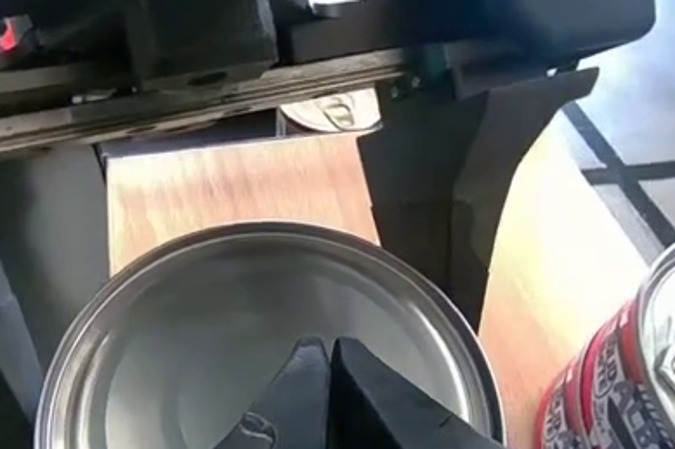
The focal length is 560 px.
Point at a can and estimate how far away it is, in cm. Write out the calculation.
Pixel: (179, 340)
Endpoints: (46, 377), (464, 319)
Apparent span = sqrt((464 - 46)^2 + (377 - 319)^2) = 422 px
Physical span: about 8.5 cm
Distance = focal length * physical span / apparent span = 560 * 8.5 / 422 = 11.3 cm
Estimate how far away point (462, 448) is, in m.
0.066
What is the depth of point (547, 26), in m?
0.088
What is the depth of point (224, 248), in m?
0.124
